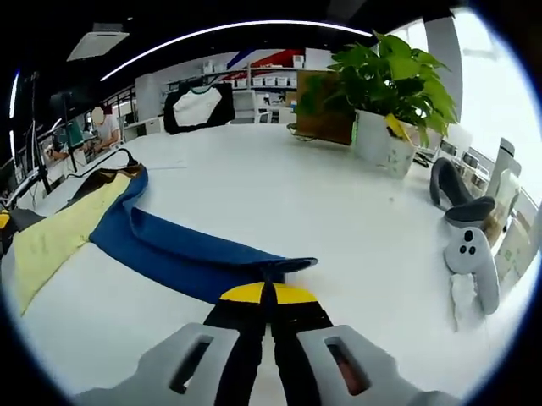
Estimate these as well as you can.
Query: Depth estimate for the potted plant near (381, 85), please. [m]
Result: Around 0.260 m.
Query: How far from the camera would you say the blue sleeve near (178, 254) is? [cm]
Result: Approximately 15.2 cm.
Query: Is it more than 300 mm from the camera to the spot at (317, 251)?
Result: no
